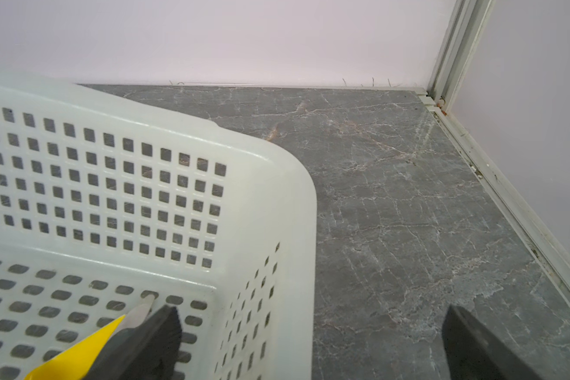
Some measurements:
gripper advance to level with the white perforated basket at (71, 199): 9 cm.
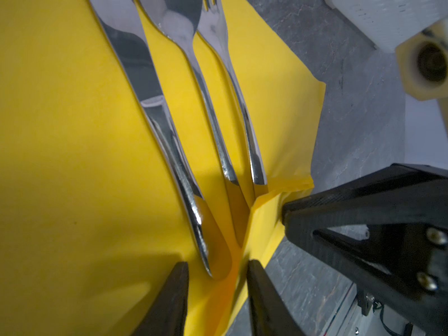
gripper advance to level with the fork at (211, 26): 6 cm.
